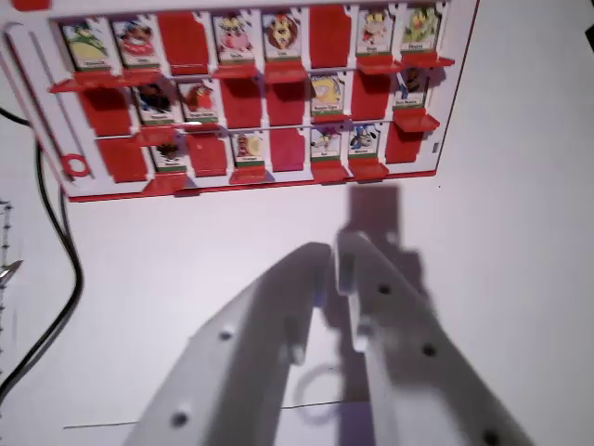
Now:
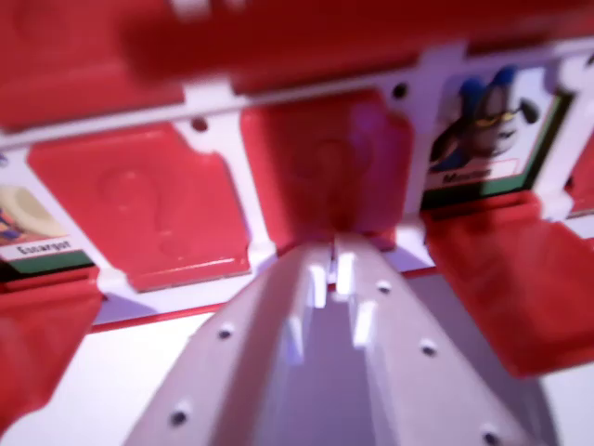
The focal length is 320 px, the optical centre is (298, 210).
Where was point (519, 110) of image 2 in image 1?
[370, 133]
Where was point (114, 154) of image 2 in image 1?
[284, 131]
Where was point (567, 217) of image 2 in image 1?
[387, 164]
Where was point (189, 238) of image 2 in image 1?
[290, 156]
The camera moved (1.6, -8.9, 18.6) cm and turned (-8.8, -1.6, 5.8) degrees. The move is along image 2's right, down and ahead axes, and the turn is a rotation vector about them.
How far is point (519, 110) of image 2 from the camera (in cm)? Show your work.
Match in image 1: (370, 133)
Lens distortion: small
Corrected for the turn = (370, 133) rotated by (8.8, 1.6, -5.8) degrees = (372, 70)
Parallax in x = 372 − 519 = -147 px
Pixels from centre = 372 − 298 = 74 px
Depth = (focal length × move right − pixels from centre × move ahead) ÷ parallax = (320 × 1.6 − 74 × 18.6) ÷ (-147) = (512 − 1376.4) ÷ (-147) = -864.4 ÷ (-147) = 5.9 cm
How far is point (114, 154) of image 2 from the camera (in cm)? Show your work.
Match in image 1: (284, 131)
Lens distortion: small
Corrected for the turn = (284, 131) rotated by (8.8, 1.6, -5.8) degrees = (282, 78)
Parallax in x = 282 − 114 = 168 px
Pixels from centre = 282 − 298 = -16 px
Depth = (focal length × move right − pixels from centre × move ahead) ÷ parallax = (320 × 1.6 − (-16) × 18.6) ÷ 168 = (512 − (-297.6)) ÷ 168 = 809.6 ÷ 168 = 4.8 cm
